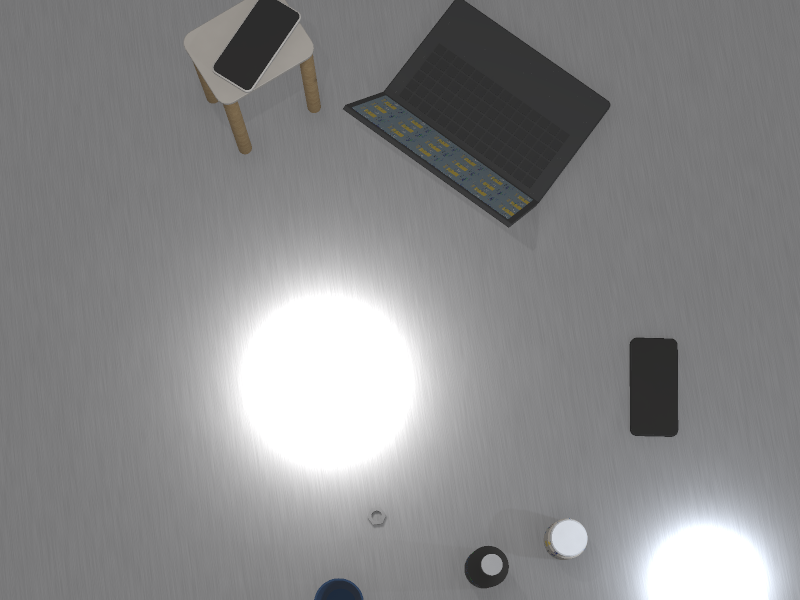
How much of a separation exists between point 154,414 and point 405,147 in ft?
1.903

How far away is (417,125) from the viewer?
8.513 ft

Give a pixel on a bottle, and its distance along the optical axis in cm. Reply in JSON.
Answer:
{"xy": [486, 567], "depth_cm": 228.8}

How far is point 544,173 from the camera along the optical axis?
8.608 feet

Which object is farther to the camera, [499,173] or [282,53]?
[499,173]

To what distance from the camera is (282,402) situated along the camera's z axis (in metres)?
2.565

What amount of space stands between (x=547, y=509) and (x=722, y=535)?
0.275 metres

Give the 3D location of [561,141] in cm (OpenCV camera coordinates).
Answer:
(26.2, -25.7, 263.4)

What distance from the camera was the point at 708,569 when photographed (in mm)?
2516

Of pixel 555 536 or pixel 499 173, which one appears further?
pixel 499 173

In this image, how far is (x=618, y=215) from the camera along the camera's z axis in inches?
103.26

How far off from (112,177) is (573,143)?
75.0 centimetres

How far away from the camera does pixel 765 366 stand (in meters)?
2.576

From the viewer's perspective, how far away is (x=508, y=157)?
262.8cm

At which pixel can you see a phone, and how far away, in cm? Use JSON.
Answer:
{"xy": [256, 43], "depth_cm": 238.3}

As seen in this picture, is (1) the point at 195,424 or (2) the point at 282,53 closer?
(2) the point at 282,53

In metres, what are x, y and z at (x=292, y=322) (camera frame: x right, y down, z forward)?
(-0.171, 0.036, 2.589)

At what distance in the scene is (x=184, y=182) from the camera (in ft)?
8.638

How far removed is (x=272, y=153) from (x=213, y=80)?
282 millimetres
